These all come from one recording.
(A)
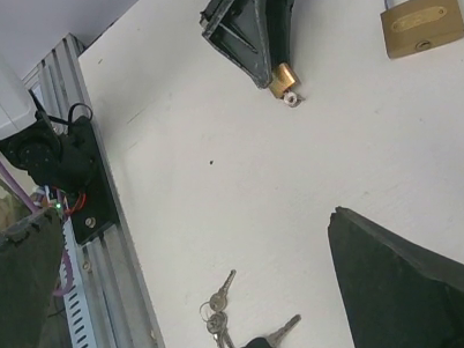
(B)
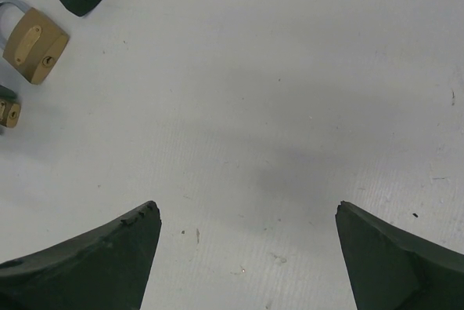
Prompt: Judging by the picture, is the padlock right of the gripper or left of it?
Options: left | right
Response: left

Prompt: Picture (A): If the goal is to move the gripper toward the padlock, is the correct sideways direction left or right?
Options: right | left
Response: right

